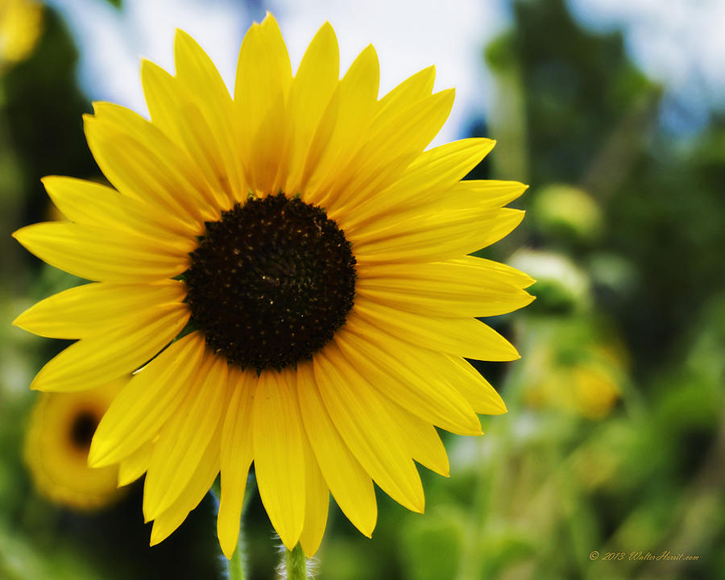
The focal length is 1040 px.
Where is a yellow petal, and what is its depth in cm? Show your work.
Location: (236, 458)
Endpoints: (226, 557), (244, 371)
Apparent size = sqrt((244 - 226)^2 + (557 - 371)^2) = 187 px
Actual size ≈ 3.5 cm
Distance = focal length * actual size / apparent size = 1040 * 3.5 / 187 = 19.5 cm
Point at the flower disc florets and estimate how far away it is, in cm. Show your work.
Location: (271, 283)
Endpoints: (225, 355), (318, 207)
Apparent size = sqrt((318 - 225)^2 + (355 - 207)^2) = 175 px
Actual size ≈ 3.5 cm
Distance = focal length * actual size / apparent size = 1040 * 3.5 / 175 = 20.8 cm
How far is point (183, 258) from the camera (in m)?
0.20
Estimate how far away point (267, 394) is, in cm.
20.5
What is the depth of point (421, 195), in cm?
19.3
